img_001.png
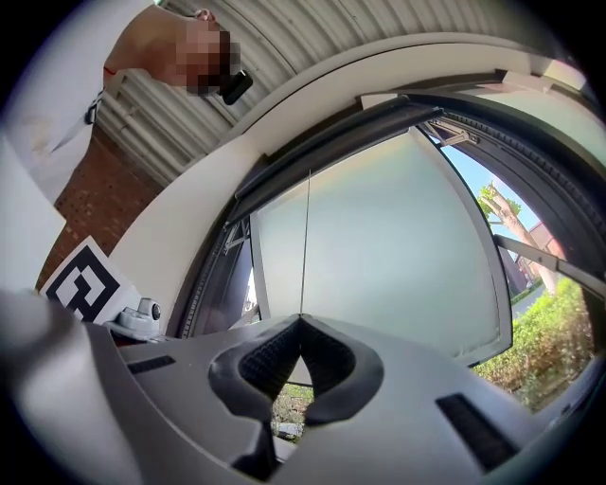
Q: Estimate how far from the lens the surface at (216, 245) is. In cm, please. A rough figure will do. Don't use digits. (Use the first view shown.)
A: Forty-seven centimetres
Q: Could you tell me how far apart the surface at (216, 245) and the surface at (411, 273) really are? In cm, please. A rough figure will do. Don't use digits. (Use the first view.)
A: Sixty-two centimetres
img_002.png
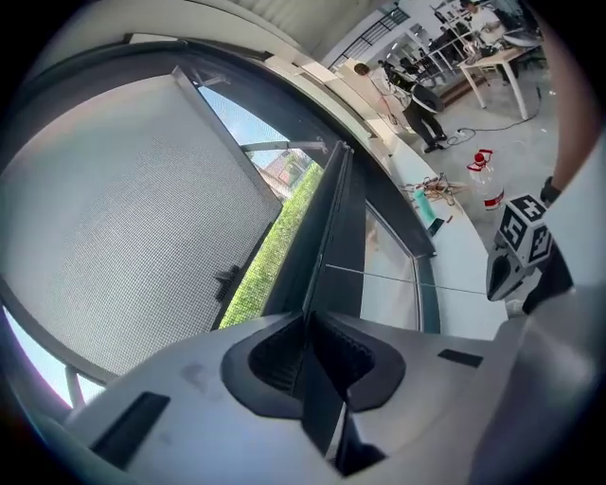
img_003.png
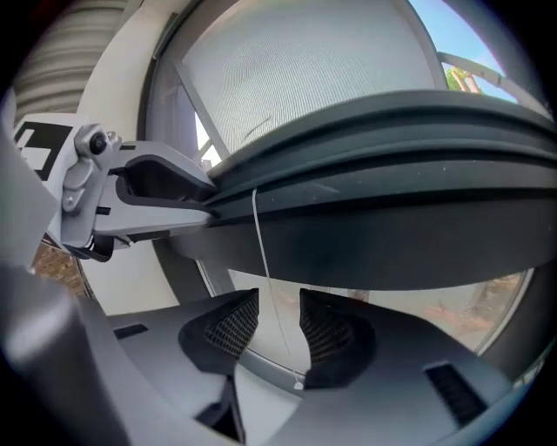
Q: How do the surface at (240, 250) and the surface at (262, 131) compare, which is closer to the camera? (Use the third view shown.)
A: The surface at (240, 250)
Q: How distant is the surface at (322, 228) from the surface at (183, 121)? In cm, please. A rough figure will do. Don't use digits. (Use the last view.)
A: Sixty-five centimetres
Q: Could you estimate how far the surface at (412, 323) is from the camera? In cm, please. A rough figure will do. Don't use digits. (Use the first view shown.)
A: Thirty centimetres
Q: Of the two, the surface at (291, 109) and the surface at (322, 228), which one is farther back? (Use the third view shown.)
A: The surface at (291, 109)
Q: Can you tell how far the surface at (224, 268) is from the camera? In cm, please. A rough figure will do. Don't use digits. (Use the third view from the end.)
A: Forty-eight centimetres
